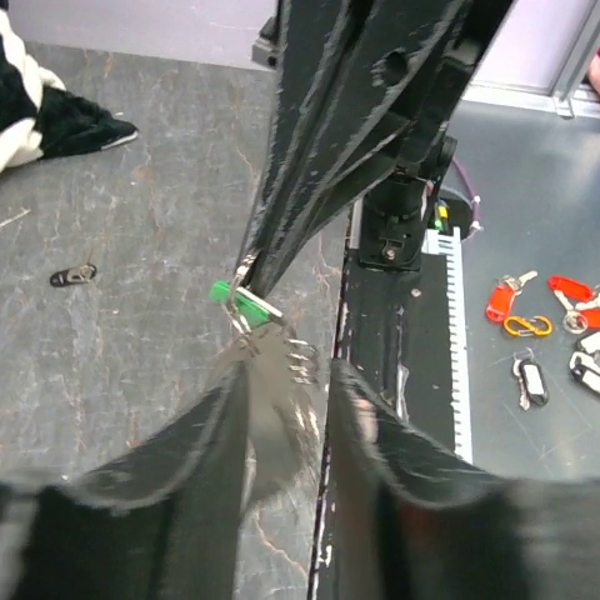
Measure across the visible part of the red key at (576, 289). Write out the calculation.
Real size: about 5.2 cm
Opposite edges: (548, 277), (594, 297)
Apparent size = sqrt((594 - 548)^2 + (297 - 277)^2) = 50 px
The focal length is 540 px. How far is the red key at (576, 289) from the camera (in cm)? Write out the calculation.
Distance = focal length * real size / apparent size = 540 * 5.2 / 50 = 56.2 cm
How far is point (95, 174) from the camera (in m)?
0.67
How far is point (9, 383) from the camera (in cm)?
49.5
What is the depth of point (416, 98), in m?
0.18
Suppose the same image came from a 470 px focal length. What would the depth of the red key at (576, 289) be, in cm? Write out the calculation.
Distance = focal length * real size / apparent size = 470 * 5.2 / 50 = 48.9 cm
